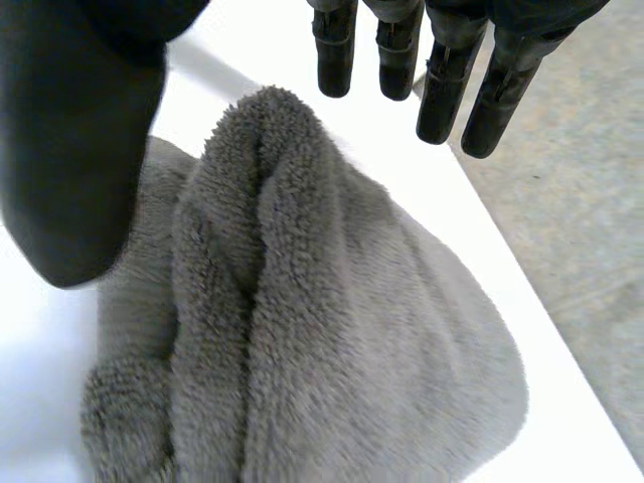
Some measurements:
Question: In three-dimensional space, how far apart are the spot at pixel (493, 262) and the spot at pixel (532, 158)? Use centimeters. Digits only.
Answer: 24.3

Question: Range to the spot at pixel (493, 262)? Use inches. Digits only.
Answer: 22.9

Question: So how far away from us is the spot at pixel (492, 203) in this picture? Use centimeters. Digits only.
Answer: 73.2

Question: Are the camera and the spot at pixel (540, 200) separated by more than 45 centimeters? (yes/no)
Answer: yes

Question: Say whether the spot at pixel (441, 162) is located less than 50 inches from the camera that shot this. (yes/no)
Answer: yes

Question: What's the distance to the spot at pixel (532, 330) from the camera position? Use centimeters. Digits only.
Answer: 53.5

